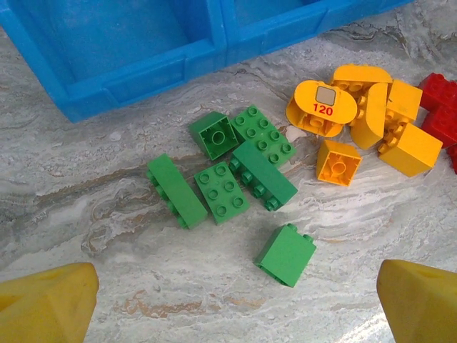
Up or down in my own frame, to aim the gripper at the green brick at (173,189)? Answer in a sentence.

To aim directly at the green brick at (173,189), the end effector must shift, in its own frame, down.

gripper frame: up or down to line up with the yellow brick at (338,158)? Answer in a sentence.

In the tool frame, pointing straight at the yellow brick at (338,158) requires the gripper to move down.

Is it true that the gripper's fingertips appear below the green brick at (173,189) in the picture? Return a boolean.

True.

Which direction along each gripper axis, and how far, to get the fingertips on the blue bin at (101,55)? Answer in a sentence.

To land the fingertips on the blue bin at (101,55), translate the gripper 0.144 m left, 0.056 m up and 0.250 m forward.

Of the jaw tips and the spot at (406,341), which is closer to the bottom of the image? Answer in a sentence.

The spot at (406,341) is nearer the bottom of the image than the jaw tips.

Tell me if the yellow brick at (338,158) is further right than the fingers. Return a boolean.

True

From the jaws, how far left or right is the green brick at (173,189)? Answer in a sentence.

Taken left-right from the claw, the green brick at (173,189) is located 0.051 m left.

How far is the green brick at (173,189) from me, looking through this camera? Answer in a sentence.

Seen from the camera, the green brick at (173,189) lies at a depth of 0.230 m.

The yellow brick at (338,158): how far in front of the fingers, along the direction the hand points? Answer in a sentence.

The remaining forward travel before the fingers are even with the yellow brick at (338,158) is 0.175 m.

